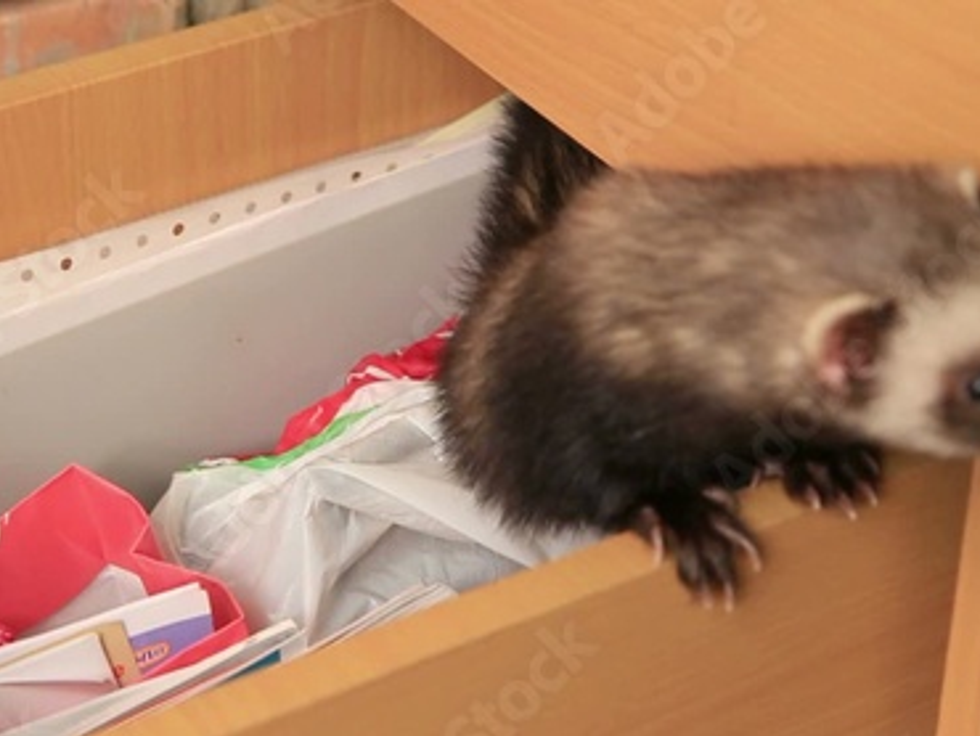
larger camera distance the white perforated strip near (25,276) or the point at (533,358):
The white perforated strip near (25,276)
the white plastic bag near (345,520) z-depth:
1.36 m
depth at the point at (748,91):
1.15 m
the point at (414,194) compared to the stack of paper near (19,676), nearer:
The stack of paper near (19,676)
d(the white perforated strip near (25,276), the stack of paper near (19,676)):
0.23 m
the point at (870,321) to the white plastic bag near (345,520) dist:
0.33 m
